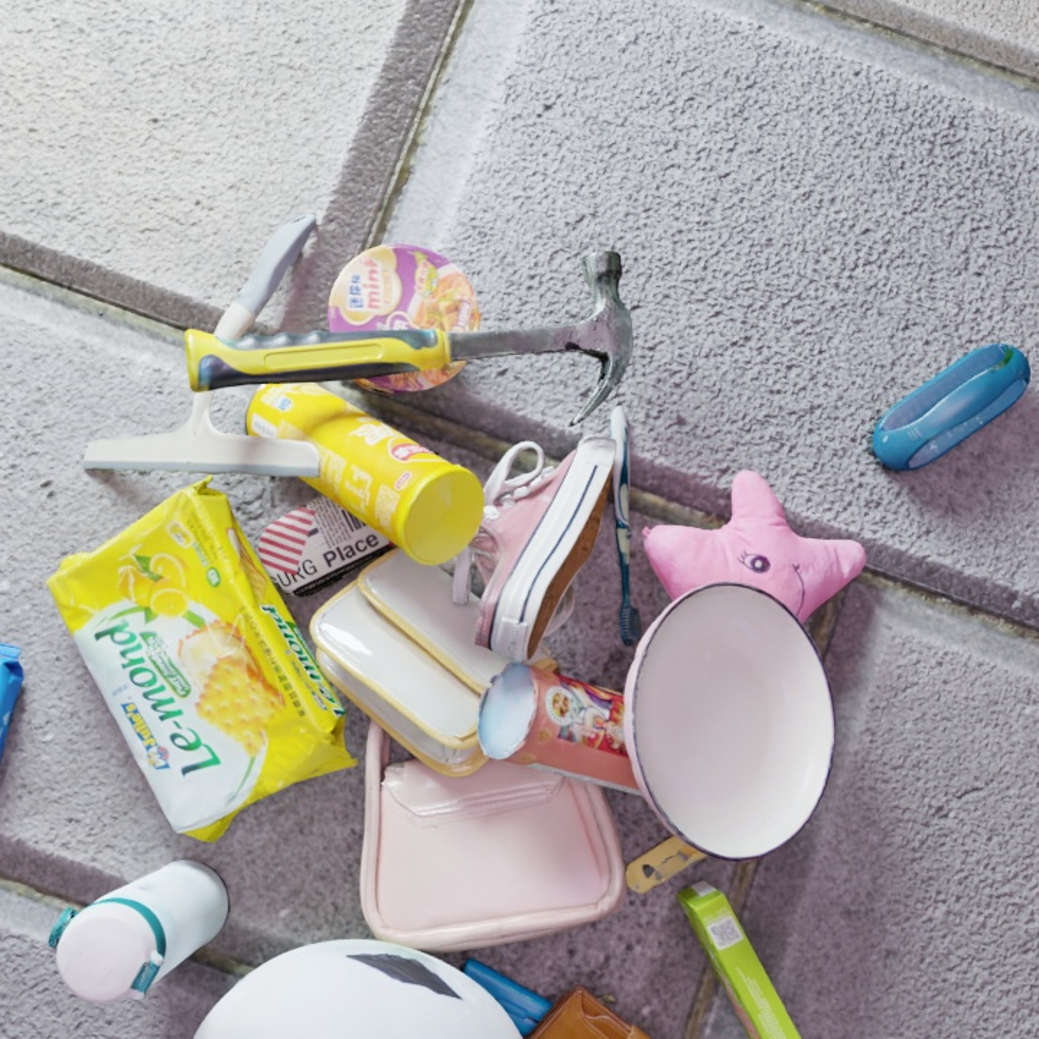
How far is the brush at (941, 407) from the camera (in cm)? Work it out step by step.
Opposite edges: (876, 459), (1024, 355)
Real span across the view ≈ 14.2 cm
Span in the image = √((1024 − 876)² + (459 − 355)²) = 181 px
Focal length ≈ 1320 px
Depth = focal length × real span / span in the image = 1320 × 14.2 / 181 = 103.6 cm
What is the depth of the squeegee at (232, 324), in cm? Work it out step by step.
Opposite edges: (305, 216), (305, 477)
Real span across the view ≈ 20.1 cm
Span in the image = 477 − 216 = 261 px
Depth = focal length × real span / span in the image = 1320 × 20.1 / 261 = 101.7 cm
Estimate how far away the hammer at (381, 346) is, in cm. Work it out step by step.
Opposite edges: (193, 391), (627, 306)
Real span across the view ≈ 31.7 cm
Span in the image = √((627 − 193)² + (391 − 306)²) = 442 px
Depth = focal length × real span / span in the image = 1320 × 31.7 / 442 = 94.7 cm
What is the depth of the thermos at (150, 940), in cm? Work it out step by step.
Opposite edges: (59, 975), (229, 896)
Real span across the view ≈ 12.7 cm
Span in the image = √((229 − 59)² + (975 − 896)²) = 187 px
Depth = focal length × real span / span in the image = 1320 × 12.7 / 187 = 89.6 cm
